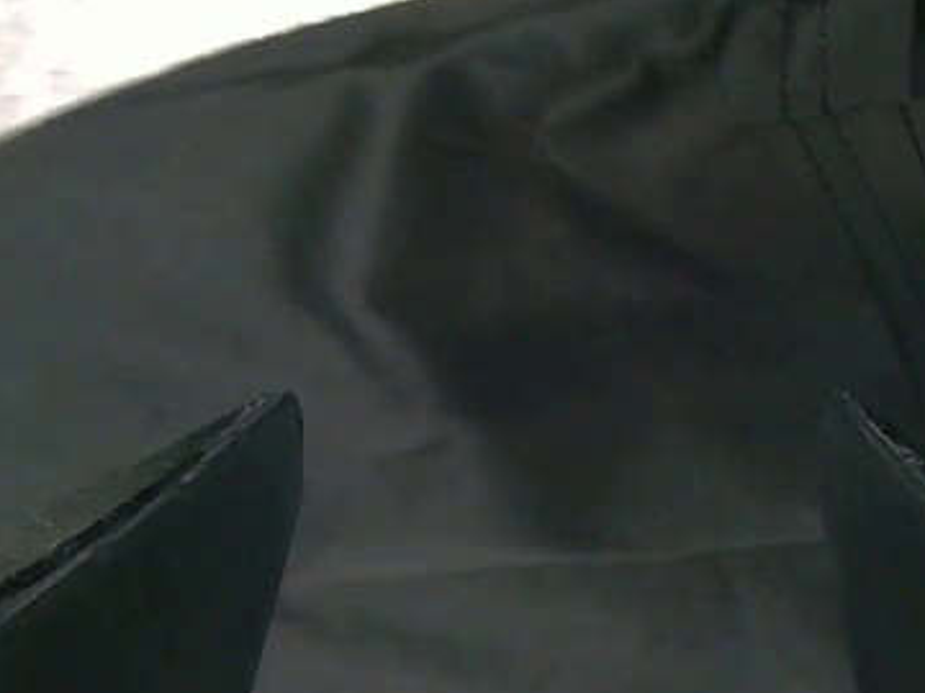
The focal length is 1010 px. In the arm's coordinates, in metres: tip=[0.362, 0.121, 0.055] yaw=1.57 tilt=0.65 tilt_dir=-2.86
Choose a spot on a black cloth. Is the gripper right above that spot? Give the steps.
Black cloth: pixel (561, 237)
Spot straight below the gripper: (610, 338)
Gap right in the picture ≈ -0.009 m
Gap up in the picture ≈ 0.019 m
Picture right, in the arm's axes = (cos(yaw), sin(yaw)) = (cos(1.57), sin(1.57)) = (0.001, 1.000)
Picture up, in the arm's axes = (-sin(yaw), cos(yaw)) = (-1.000, 0.001)
Move = gap right · picture right + gap up · picture up = -0.009 · (0.001, 1.000) + 0.019 · (-1.000, 0.001) = (-0.019, -0.009) m
Goal = tip + move = (0.362, 0.121) + (-0.019, -0.009) = (0.343, 0.112) m
Distance to move = √((-0.019)² + (-0.009)²) = 0.021 m
Lined up (within 0.02 m)? 0.021 ≥ 0.02, so no
